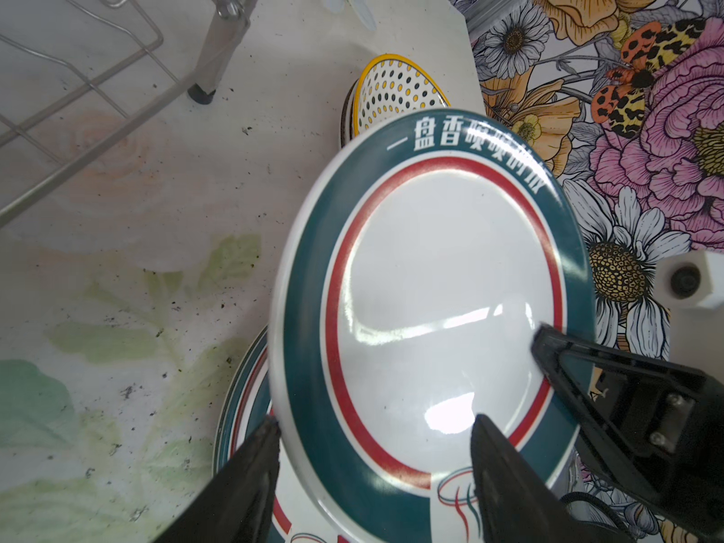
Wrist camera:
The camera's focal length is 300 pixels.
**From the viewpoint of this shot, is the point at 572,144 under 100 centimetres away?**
yes

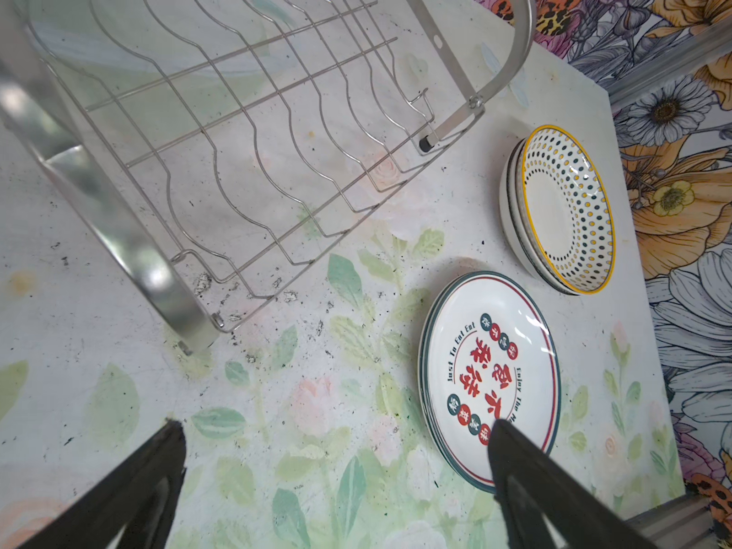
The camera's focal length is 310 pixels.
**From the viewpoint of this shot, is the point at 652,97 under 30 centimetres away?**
no

